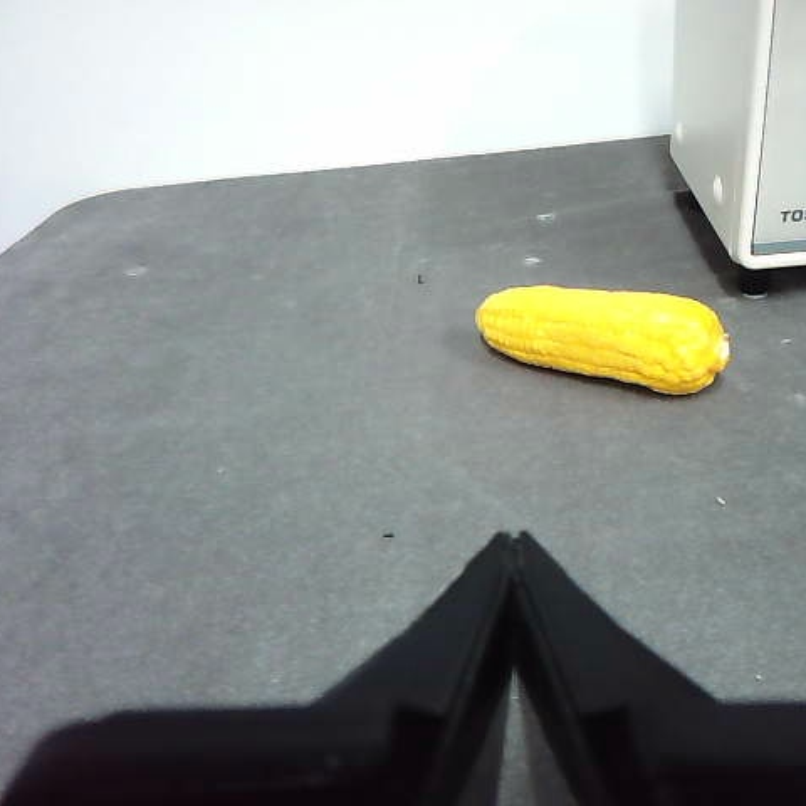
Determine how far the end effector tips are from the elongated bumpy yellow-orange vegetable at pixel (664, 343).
23.7 cm
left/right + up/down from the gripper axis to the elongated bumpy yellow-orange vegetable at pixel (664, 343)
6.8 cm to the right, 2.3 cm down
